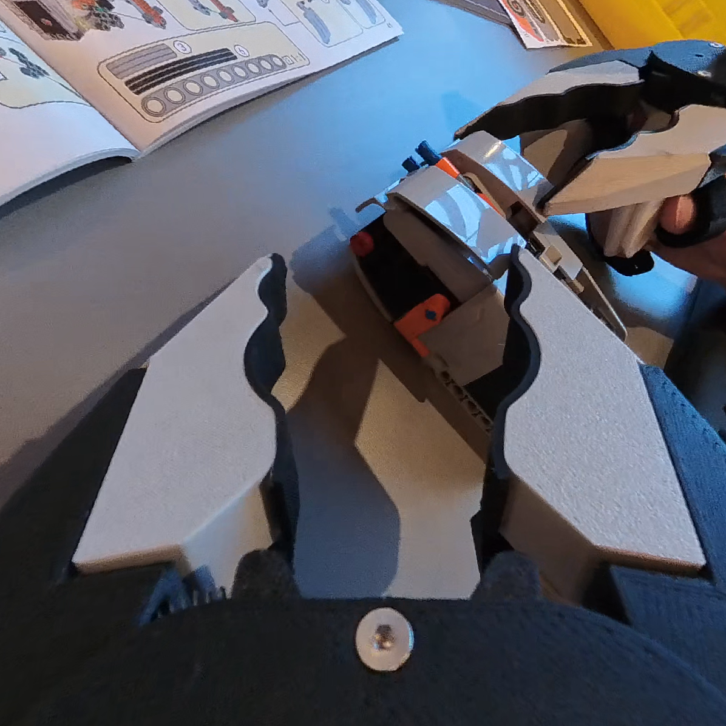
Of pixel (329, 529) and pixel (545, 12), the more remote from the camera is pixel (545, 12).
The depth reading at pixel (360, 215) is 19.6 centimeters.
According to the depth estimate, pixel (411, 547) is 16.3 centimeters from the camera.
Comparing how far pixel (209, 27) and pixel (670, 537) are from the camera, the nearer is pixel (670, 537).
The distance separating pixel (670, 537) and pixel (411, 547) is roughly 10.8 centimeters.
